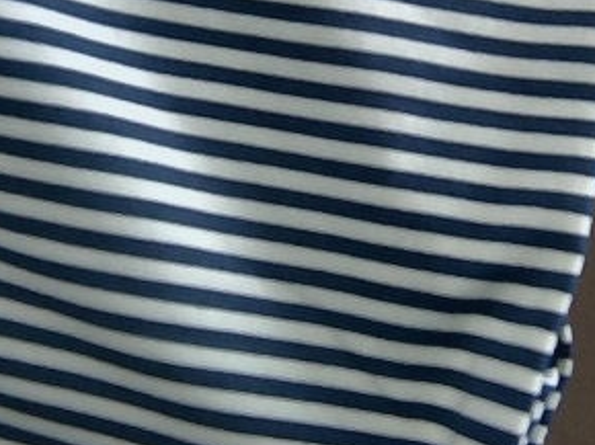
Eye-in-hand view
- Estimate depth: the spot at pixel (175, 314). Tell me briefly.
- Relative to the camera, the spot at pixel (175, 314) sits at a depth of 190 mm.
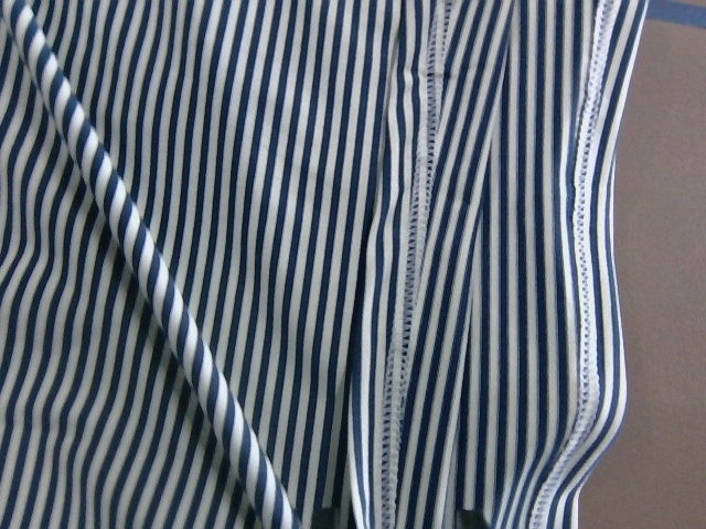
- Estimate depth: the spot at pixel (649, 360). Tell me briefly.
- Relative to the camera, the spot at pixel (649, 360) sits at a depth of 190 mm.
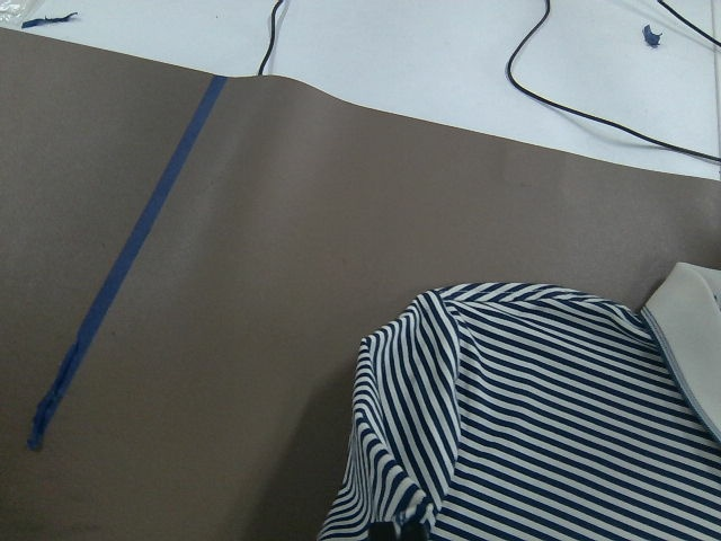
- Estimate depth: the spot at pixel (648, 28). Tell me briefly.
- Relative to the camera, the spot at pixel (648, 28) sits at a depth of 547 mm.
